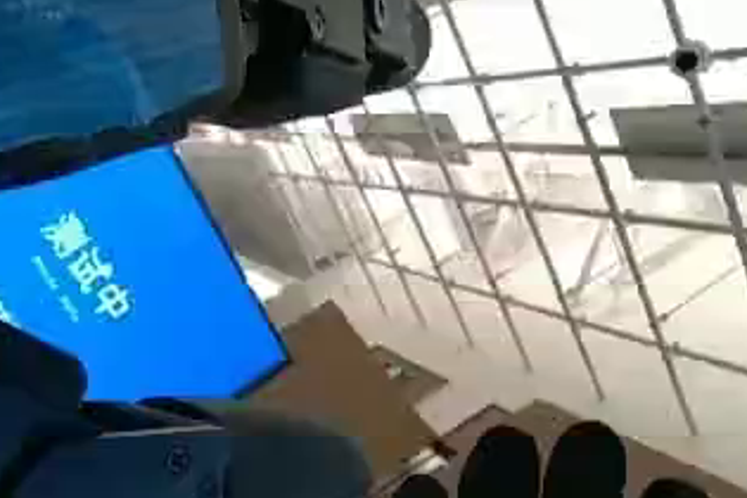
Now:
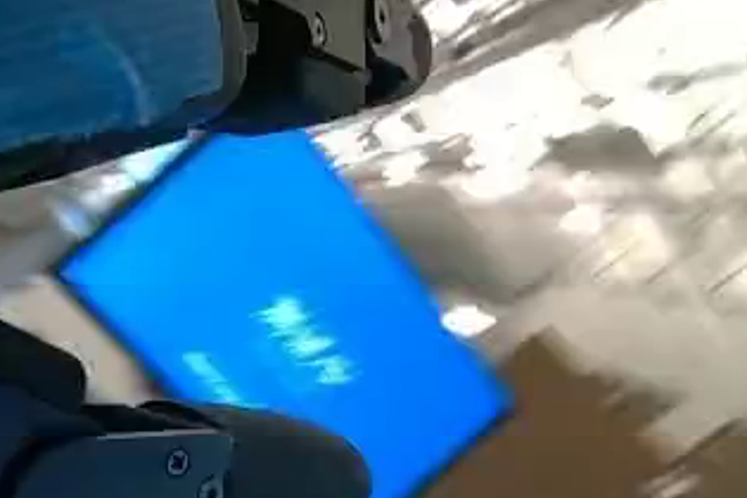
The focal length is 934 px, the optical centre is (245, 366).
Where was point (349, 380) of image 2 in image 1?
[135, 313]
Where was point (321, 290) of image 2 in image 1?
[115, 216]
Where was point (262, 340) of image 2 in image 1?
[46, 260]
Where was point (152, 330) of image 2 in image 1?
out of view
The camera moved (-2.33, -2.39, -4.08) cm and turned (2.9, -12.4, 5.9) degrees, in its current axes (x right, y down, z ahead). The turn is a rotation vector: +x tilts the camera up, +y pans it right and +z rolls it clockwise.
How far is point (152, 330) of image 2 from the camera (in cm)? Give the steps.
In image 1: out of view, so can't triangulate
Depth ≈ 114.1 cm
